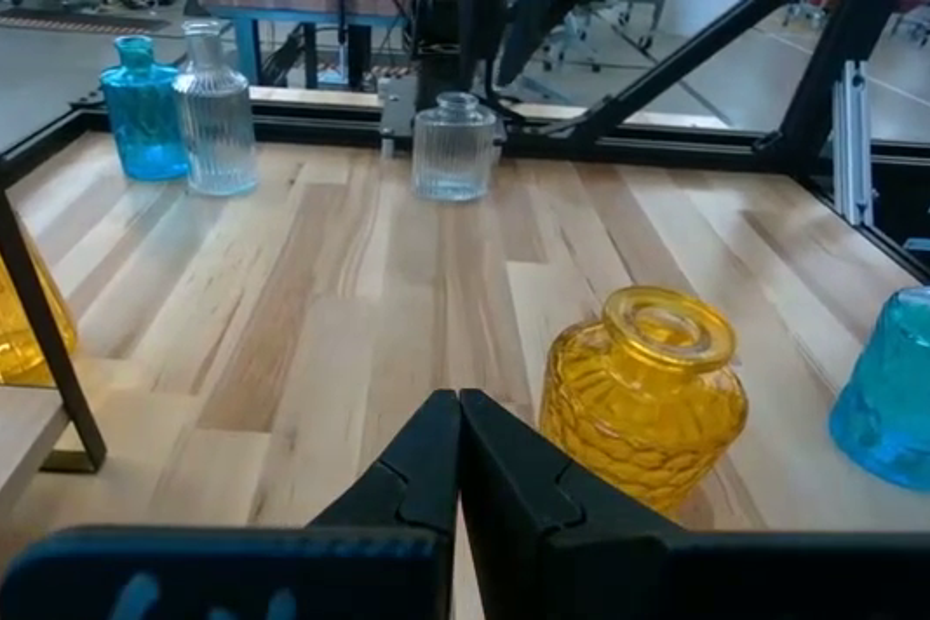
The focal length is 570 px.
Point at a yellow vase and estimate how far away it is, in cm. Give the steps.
Location: (645, 406)
Opposite edges: (569, 327), (726, 446)
Span in pixels = √((726 - 569)² + (446 - 327)²) = 197 px
Physical span ≈ 7.0 cm
Distance from the camera = focal length × physical span / span in pixels = 570 × 7.0 / 197 = 20.3 cm
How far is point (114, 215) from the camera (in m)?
0.44
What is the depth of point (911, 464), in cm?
26.0
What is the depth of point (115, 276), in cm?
37.8
